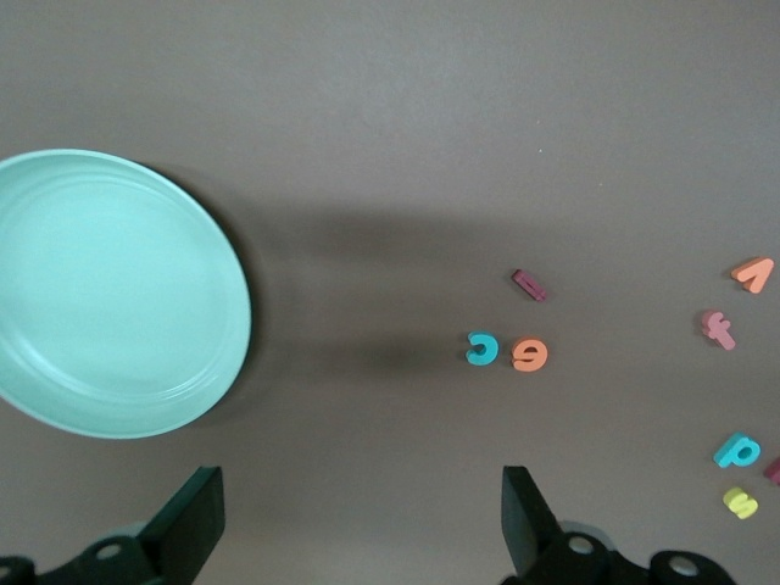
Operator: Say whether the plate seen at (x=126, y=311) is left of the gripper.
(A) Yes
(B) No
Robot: (A) Yes
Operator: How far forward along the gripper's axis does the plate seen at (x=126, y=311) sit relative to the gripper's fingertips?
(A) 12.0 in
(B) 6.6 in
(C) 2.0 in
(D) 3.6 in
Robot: (B) 6.6 in
